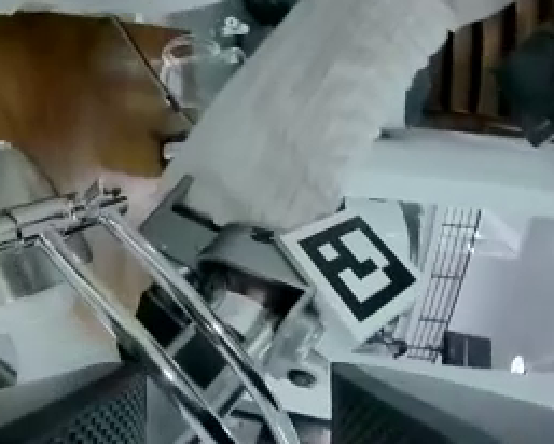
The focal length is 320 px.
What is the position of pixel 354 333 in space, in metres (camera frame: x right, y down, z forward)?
(0.038, 0.053, 0.154)

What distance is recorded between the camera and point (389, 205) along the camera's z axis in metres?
1.58

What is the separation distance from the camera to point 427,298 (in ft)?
22.32

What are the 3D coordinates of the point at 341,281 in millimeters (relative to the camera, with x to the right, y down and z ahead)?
(34, 31, 169)

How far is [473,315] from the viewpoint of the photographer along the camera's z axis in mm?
6236

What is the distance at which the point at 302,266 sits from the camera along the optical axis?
0.17 metres

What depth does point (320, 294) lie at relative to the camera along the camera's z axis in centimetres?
16.2

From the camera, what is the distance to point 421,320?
699.8cm

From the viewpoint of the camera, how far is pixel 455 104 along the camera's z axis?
2.34 metres

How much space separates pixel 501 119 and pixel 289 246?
8.284 ft

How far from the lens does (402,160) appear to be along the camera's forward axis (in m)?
1.37

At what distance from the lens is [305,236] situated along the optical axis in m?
0.18

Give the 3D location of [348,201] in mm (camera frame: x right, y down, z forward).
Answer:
(351, -98, 1597)
